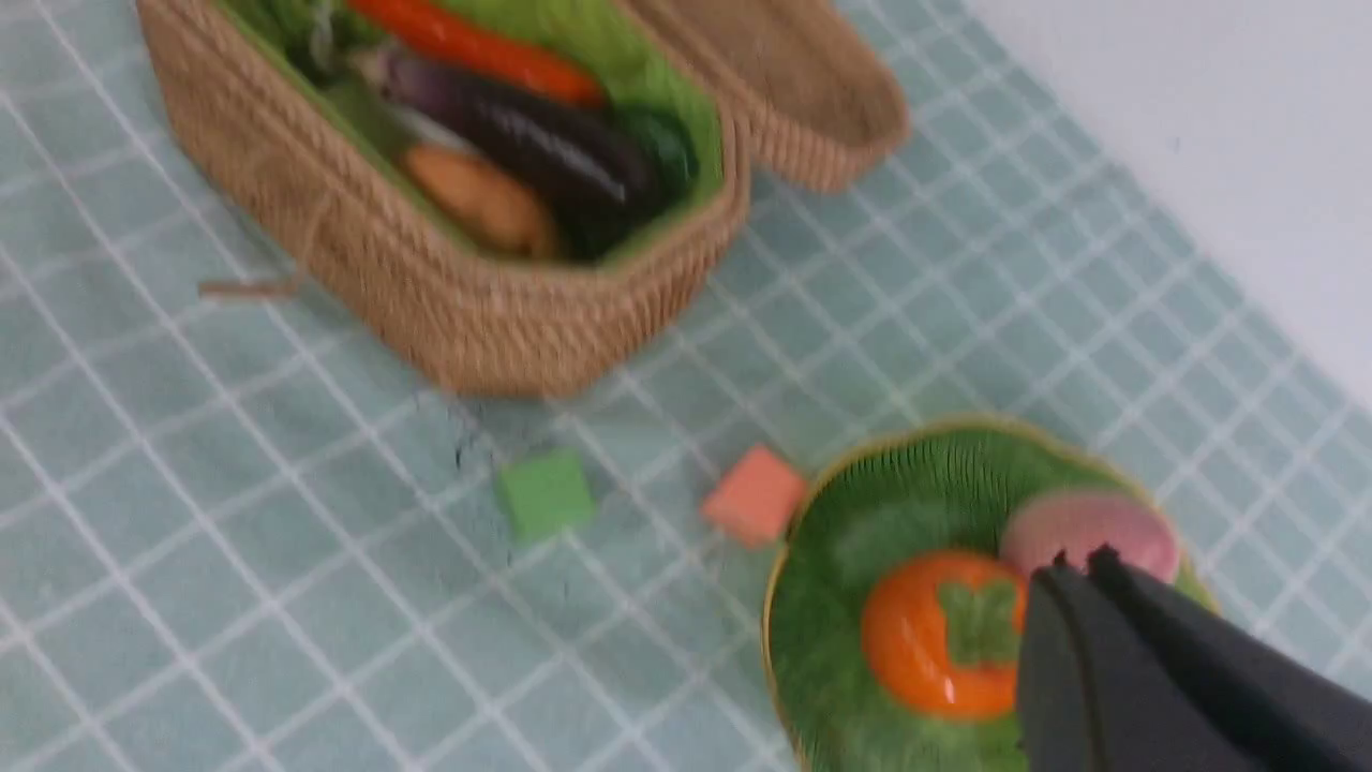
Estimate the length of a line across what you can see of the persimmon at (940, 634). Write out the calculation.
Actual size ≈ 7.4 cm
Endpoints: (931, 714), (951, 550)
Size in the image = √((951 − 931)² + (714 − 550)²) = 165 px
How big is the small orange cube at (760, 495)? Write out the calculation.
Actual size ≈ 4.3 cm
Endpoints: (730, 535), (785, 464)
Size in the image = √((785 − 730)² + (535 − 464)²) = 90 px
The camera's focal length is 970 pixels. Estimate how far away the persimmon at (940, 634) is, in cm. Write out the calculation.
Depth = focal length × actual size / size in the image = 970 × 7.4 / 165 = 43.5 cm
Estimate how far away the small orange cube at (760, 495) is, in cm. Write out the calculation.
Depth = focal length × actual size / size in the image = 970 × 4.3 / 90 = 46.3 cm
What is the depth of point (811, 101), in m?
0.544
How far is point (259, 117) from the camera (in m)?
0.378
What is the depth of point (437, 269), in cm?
36.7
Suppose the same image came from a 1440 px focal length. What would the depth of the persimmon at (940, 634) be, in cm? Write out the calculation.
Depth = focal length × actual size / size in the image = 1440 × 7.4 / 165 = 64.6 cm
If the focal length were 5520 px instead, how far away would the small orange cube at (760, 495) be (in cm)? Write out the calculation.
Depth = focal length × actual size / size in the image = 5520 × 4.3 / 90 = 263.7 cm
